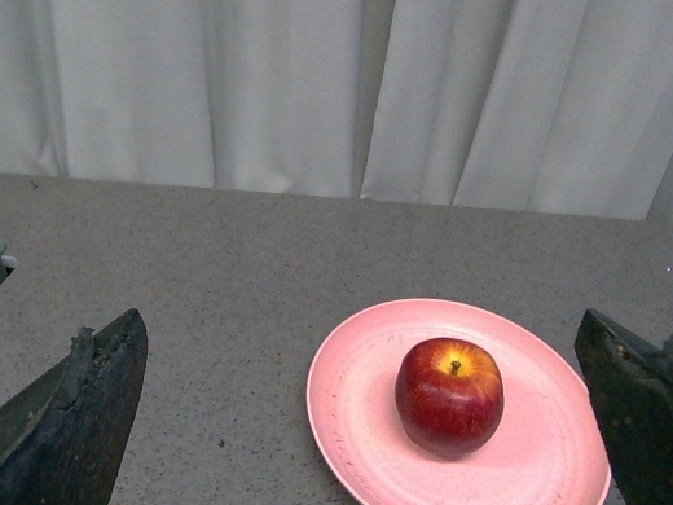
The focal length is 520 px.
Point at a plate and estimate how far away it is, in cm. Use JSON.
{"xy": [537, 479], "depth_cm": 37.0}
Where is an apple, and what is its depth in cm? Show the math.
Pixel: (448, 380)
Edge pixels: (449, 338), (449, 457)
Apparent size = 457 - 338 = 119 px
Actual size ~ 8.3 cm
Depth = focal length * actual size / apparent size = 520 * 8.3 / 119 = 36.3 cm
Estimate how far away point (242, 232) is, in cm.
63.2
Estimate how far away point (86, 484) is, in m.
0.077
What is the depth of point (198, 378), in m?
0.438
